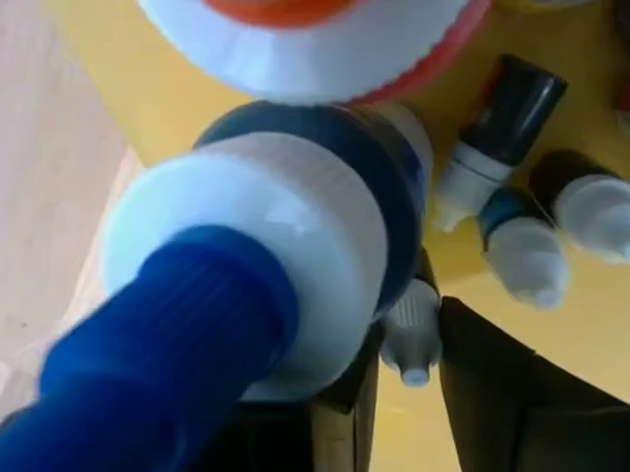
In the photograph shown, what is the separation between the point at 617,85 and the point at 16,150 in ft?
0.60

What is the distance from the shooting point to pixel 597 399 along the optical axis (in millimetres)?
56

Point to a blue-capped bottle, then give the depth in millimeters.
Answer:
(264, 264), 43 millimeters

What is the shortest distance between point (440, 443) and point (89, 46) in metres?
0.19

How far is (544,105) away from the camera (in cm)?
9.1

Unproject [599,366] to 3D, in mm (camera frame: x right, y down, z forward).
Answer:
(102, 47, 142)

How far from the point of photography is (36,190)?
0.16m

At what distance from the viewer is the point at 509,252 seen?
0.300 feet

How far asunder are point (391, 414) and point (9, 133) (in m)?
0.17

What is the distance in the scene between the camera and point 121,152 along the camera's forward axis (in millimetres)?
143

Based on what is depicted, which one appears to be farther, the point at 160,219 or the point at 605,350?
the point at 605,350

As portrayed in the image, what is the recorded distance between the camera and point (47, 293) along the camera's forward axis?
0.17m

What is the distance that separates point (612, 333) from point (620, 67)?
0.09 metres

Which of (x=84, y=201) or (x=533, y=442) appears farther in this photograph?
(x=84, y=201)

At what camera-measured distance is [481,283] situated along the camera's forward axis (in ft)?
0.45

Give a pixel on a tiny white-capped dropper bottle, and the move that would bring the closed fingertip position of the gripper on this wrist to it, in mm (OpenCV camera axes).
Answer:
(410, 329), offset (-1, 0, -17)

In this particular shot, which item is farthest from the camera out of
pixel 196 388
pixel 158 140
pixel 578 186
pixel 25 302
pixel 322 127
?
pixel 25 302

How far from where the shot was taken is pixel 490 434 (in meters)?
0.06

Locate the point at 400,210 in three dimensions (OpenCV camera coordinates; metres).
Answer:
(0.013, -0.004, 0.063)
